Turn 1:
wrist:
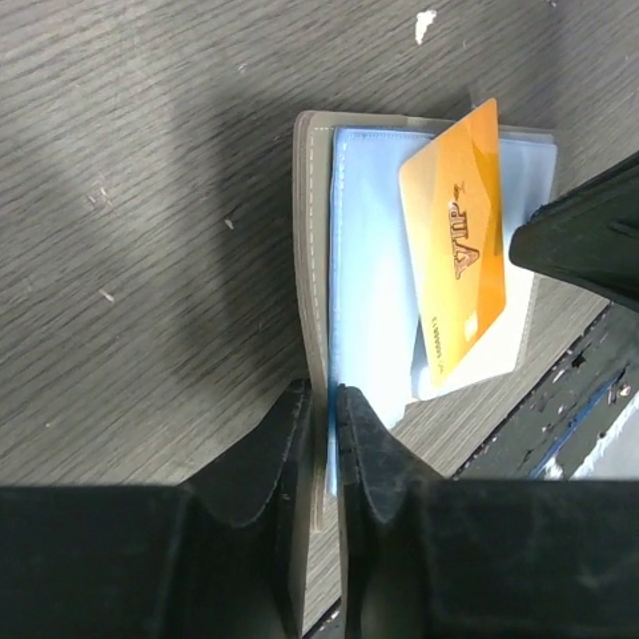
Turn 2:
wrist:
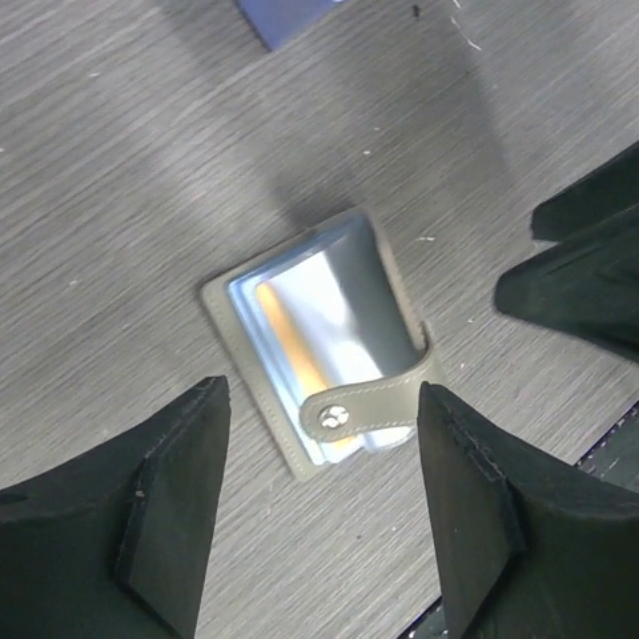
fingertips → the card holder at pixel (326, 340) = 10.8 cm
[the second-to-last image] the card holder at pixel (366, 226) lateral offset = 1.3 cm to the right
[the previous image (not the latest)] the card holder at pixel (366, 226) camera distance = 16.2 cm
